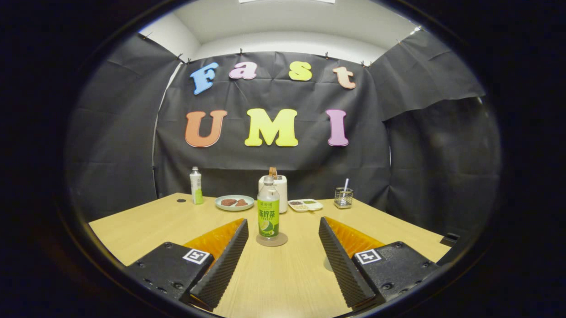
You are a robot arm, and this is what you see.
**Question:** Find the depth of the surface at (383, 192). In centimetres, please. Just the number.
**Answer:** 85.0

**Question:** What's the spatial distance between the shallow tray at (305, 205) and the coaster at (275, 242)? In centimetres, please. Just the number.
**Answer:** 32.9

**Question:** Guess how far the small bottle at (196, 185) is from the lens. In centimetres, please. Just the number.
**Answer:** 60.6

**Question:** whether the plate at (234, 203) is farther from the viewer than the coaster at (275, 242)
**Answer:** Yes

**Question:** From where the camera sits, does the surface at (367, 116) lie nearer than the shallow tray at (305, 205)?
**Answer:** No

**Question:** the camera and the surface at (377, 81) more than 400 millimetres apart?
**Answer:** Yes

